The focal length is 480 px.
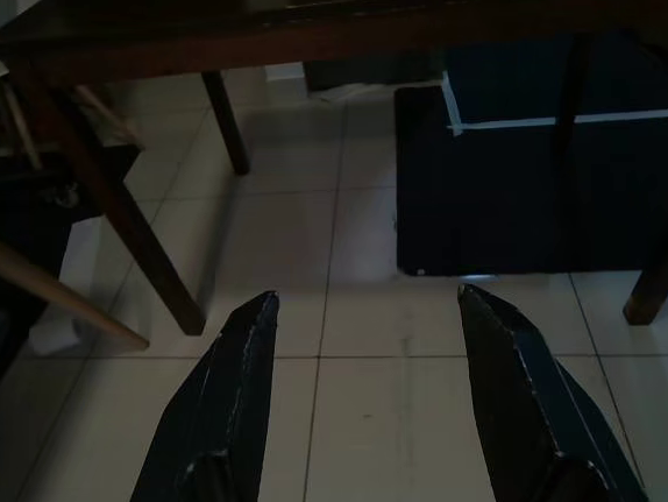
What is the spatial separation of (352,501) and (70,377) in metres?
0.64

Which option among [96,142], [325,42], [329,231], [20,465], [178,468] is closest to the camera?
[178,468]

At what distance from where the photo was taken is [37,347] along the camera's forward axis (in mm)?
1015

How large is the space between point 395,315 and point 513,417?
92.6 centimetres

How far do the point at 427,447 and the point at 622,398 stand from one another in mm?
349

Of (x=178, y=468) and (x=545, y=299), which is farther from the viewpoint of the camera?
(x=545, y=299)

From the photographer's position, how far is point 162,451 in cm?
6.9

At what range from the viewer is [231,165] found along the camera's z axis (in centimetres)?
141.6

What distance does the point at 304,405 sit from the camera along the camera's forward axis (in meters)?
0.89

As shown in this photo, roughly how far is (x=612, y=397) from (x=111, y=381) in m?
0.96

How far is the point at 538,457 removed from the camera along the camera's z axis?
7.4 centimetres

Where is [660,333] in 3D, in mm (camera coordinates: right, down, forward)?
(611, 155, 890)

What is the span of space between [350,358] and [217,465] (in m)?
0.90

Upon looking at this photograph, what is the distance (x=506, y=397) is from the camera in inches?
3.33

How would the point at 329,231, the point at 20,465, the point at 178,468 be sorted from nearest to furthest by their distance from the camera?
the point at 178,468 < the point at 20,465 < the point at 329,231

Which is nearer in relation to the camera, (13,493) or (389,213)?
(13,493)

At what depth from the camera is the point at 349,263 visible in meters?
1.11

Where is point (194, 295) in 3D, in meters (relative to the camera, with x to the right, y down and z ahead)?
(-0.324, 0.102, 1.103)

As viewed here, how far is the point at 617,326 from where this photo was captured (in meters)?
0.91

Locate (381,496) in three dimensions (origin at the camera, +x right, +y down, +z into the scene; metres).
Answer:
(0.076, 0.399, 0.774)

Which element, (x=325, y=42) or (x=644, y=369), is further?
(x=644, y=369)

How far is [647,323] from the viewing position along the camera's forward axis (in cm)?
90.2

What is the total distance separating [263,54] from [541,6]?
32.5 cm
